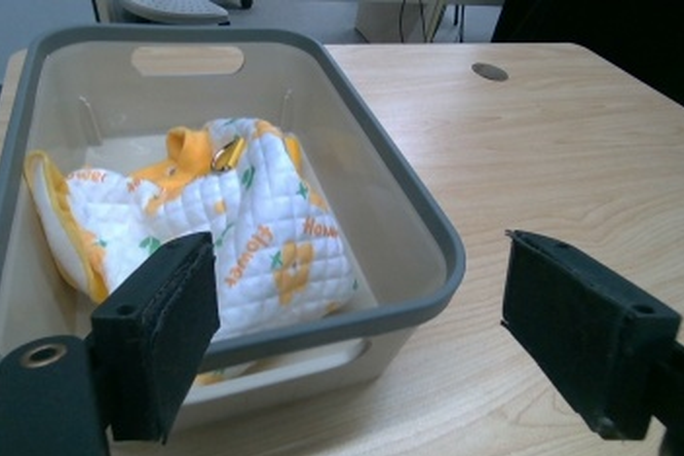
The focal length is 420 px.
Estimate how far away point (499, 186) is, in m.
0.383
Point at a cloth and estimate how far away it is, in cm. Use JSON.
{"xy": [112, 213], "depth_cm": 23.4}
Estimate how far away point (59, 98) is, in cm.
28.5
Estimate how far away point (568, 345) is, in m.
0.080
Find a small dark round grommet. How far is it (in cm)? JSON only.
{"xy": [486, 71], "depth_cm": 55.5}
